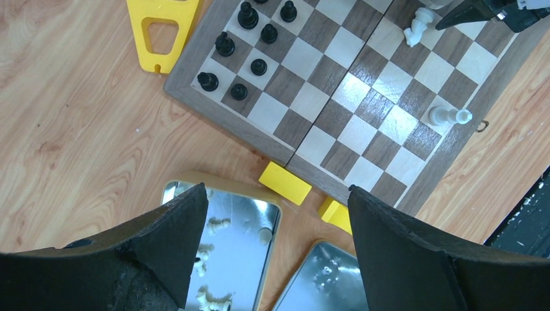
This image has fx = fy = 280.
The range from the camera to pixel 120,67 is 292 mm.
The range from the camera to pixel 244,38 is 267 mm.
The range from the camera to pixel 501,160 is 313 mm.
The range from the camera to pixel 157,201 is 311 mm.
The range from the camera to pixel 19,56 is 288 mm.
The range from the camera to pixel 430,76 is 275 mm.
